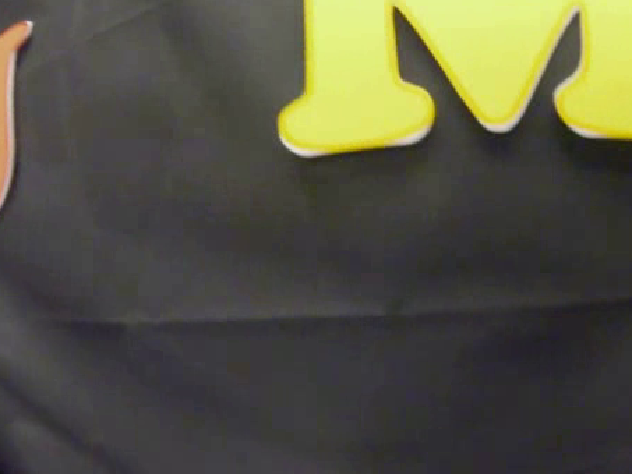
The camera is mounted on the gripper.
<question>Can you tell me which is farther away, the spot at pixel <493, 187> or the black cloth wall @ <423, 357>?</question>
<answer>black cloth wall @ <423, 357></answer>
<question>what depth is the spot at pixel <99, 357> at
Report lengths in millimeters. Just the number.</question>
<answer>555</answer>
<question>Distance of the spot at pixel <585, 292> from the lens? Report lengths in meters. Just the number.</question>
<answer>0.371</answer>
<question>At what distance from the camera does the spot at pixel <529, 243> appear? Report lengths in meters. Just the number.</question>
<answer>0.364</answer>
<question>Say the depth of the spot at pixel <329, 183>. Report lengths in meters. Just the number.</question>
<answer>0.385</answer>
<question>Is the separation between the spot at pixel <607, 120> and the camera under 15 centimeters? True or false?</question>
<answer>False.</answer>
